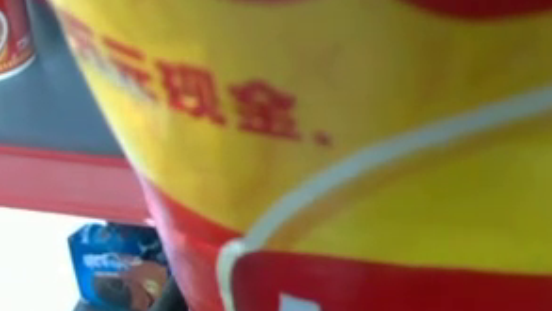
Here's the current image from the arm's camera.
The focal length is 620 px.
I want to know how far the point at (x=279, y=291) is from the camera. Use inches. 2.1 in
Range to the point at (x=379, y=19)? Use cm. 3.5 cm
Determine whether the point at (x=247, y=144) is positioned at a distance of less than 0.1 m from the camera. yes
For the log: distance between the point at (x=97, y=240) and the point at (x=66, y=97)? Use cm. 31.0 cm
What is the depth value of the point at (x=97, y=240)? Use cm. 70.9 cm
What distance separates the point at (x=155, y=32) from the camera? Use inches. 1.6 in
